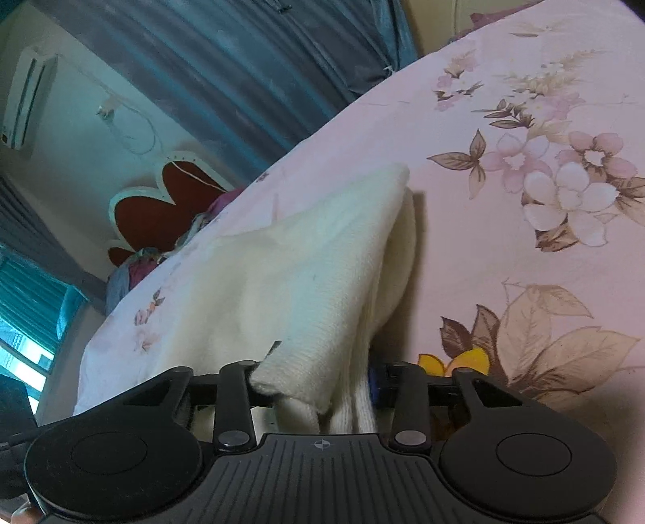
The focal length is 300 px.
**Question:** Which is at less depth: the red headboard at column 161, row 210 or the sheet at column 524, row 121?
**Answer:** The sheet.

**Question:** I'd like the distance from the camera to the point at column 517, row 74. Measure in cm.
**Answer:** 17.8 centimetres from the camera.

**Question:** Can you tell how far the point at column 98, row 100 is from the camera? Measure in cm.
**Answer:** 118.3 centimetres.

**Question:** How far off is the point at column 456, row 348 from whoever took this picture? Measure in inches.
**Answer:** The depth is 4.9 inches.

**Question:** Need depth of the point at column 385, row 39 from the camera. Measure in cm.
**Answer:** 98.2 centimetres.

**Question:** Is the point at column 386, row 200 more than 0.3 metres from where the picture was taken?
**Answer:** No

